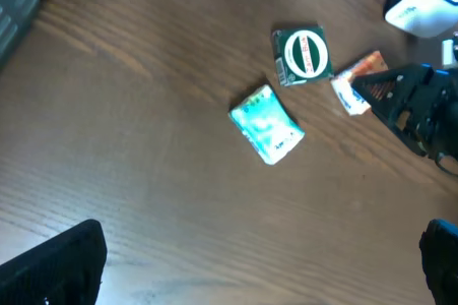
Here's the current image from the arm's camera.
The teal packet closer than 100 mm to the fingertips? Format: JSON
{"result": false}
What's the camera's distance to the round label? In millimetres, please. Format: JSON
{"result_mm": 392}
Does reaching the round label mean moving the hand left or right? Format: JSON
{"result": "right"}
